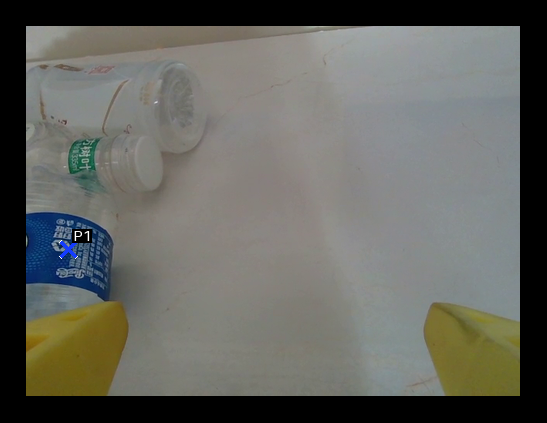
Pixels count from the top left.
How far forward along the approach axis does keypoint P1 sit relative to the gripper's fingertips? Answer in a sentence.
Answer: Projected onto the approach axis, the distance from the fingertips to keypoint P1 comes to 51 millimetres.
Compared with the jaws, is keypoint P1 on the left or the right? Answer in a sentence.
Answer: For alignment with keypoint P1, the direction of travel is left.
